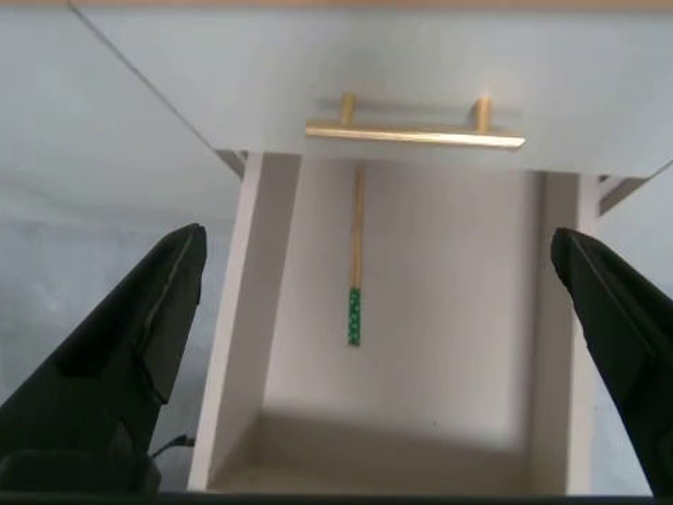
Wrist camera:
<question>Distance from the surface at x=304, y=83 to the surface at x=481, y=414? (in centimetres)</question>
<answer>42.1</answer>
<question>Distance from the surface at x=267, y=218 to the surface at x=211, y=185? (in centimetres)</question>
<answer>7.7</answer>
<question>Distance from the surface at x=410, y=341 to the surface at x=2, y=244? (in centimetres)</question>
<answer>104.0</answer>
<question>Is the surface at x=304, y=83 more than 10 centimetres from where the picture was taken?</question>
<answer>yes</answer>
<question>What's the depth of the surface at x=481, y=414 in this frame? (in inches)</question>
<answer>20.9</answer>
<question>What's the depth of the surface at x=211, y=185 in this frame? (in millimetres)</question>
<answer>537</answer>
